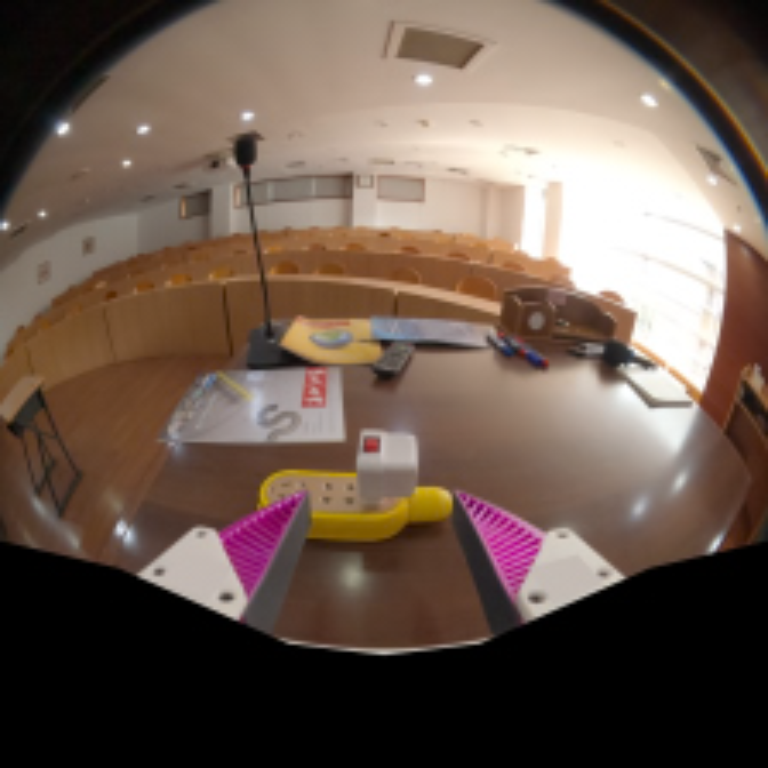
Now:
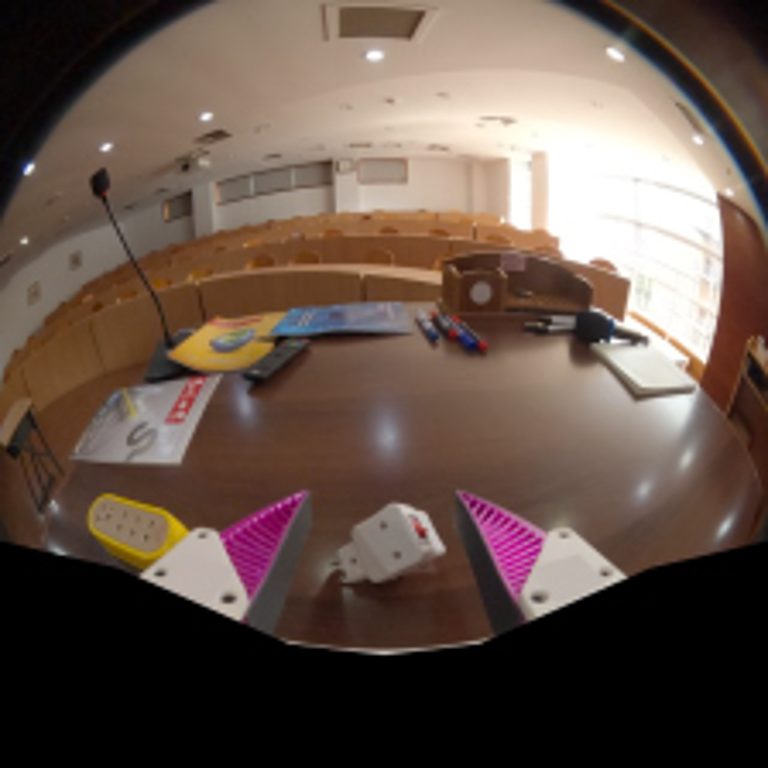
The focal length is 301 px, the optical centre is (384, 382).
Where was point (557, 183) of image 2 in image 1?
[570, 213]
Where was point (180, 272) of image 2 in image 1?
[199, 270]
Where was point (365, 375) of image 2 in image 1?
[472, 378]
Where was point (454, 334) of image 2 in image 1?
[522, 352]
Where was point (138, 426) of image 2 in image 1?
[267, 408]
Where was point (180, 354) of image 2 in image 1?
[289, 345]
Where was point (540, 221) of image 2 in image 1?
[551, 249]
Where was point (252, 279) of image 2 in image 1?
[281, 284]
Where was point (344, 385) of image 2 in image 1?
[461, 384]
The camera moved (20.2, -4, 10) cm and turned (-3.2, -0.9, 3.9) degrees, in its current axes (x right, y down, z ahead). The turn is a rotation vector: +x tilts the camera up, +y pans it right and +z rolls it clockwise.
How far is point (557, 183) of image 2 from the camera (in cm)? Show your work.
In image 1: (570, 213)
Lens distortion: too large to triangulate
Depth ≈ 382.8 cm
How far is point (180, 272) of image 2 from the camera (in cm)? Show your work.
In image 1: (199, 270)
Lens distortion: too large to triangulate
Depth ≈ 327.0 cm
